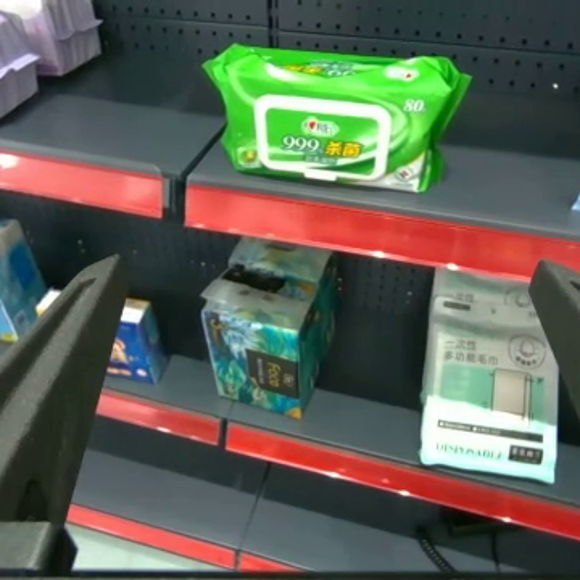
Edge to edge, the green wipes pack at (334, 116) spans 4.2 inches.
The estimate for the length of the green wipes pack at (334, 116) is 7.4 inches.
